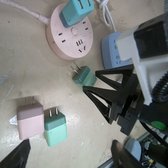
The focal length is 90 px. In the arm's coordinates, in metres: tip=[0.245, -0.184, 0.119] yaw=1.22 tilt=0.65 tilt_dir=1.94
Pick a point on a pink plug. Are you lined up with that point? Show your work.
Pink plug: pixel (30, 122)
Spot straight below the gripper: (42, 105)
Gap right in the image ≈ -0.027 m
Gap up in the image ≈ -0.014 m
Image right, in the arm's axes = (cos(yaw), sin(yaw)) = (cos(1.22), sin(1.22)) = (0.344, 0.939)
Image up, in the arm's axes = (-sin(yaw), cos(yaw)) = (-0.939, 0.344)
Move = gap right * image right + gap up * image up = -0.027 * (0.344, 0.939) + (-0.014) * (-0.939, 0.344) = (0.004, -0.030) m
Goal = tip + move = (0.245, -0.184) + (0.004, -0.030) = (0.249, -0.214) m
Distance to move = sqrt(0.004^2 + (-0.030)^2) = 0.030 m
Lined up (within 0.02 m)? 0.030 >= 0.02, so no
